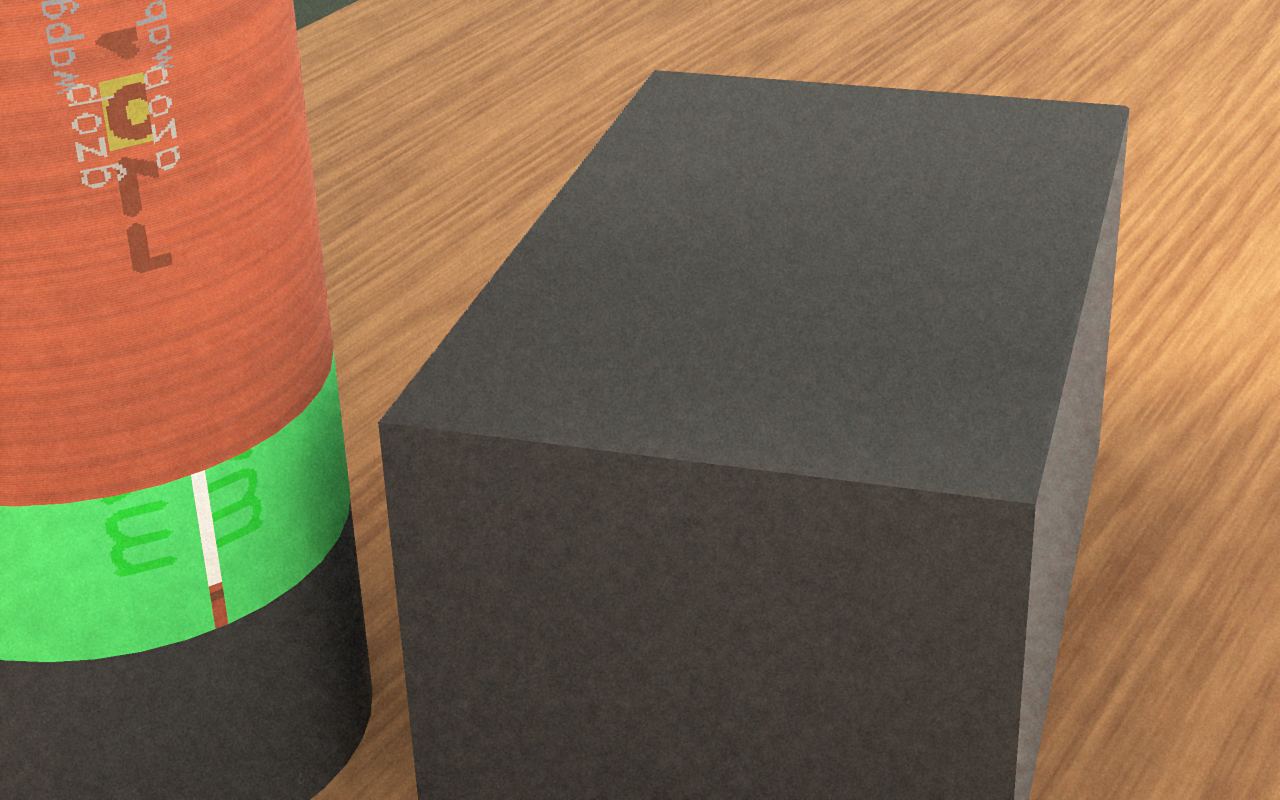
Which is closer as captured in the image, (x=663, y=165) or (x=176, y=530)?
(x=176, y=530)

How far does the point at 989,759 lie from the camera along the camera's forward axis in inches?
11.57

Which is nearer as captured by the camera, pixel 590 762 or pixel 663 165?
pixel 590 762

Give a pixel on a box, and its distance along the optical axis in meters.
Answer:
[764, 454], 0.283 meters

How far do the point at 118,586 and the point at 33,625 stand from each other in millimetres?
14

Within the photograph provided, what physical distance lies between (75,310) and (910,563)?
0.381 feet

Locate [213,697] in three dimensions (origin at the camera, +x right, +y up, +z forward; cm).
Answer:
(-6.4, -4.5, 31.5)

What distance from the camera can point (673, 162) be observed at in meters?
0.371

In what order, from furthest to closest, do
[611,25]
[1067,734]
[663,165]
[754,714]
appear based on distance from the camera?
[611,25] → [663,165] → [1067,734] → [754,714]

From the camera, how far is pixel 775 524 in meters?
0.285

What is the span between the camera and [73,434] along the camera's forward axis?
28.7 centimetres

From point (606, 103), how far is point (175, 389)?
0.321 m

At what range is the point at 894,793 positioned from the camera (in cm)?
30.2

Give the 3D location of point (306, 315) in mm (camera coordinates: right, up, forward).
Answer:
(-49, 12, 309)

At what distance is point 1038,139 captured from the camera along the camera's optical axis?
375 millimetres

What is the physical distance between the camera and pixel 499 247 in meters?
0.515

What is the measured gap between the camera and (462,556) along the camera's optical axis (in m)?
0.303

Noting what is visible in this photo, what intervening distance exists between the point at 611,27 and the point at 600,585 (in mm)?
380
